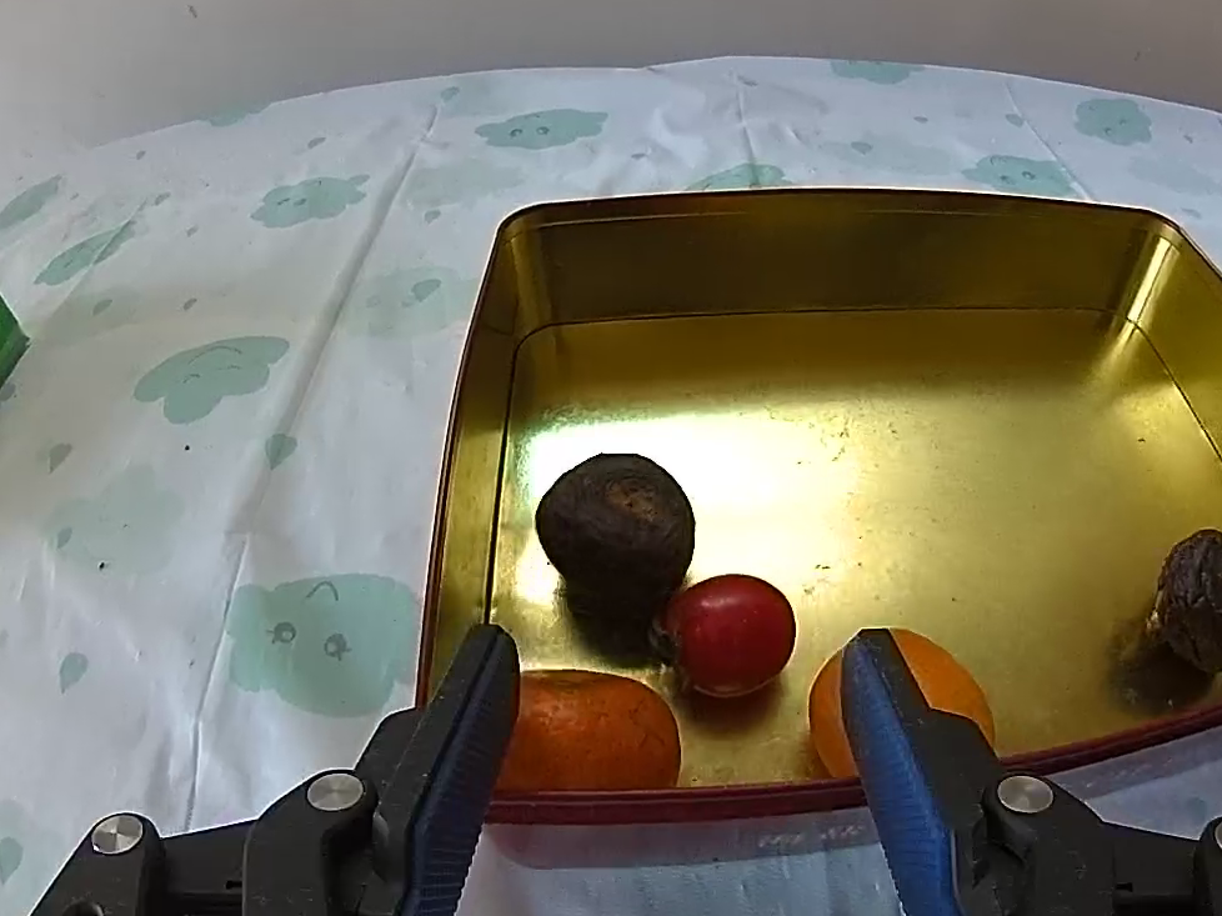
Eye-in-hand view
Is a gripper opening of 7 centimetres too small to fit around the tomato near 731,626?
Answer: No
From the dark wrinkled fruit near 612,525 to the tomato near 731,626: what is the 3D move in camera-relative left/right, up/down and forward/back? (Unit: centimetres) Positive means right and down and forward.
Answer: (2.6, 2.0, -1.5)
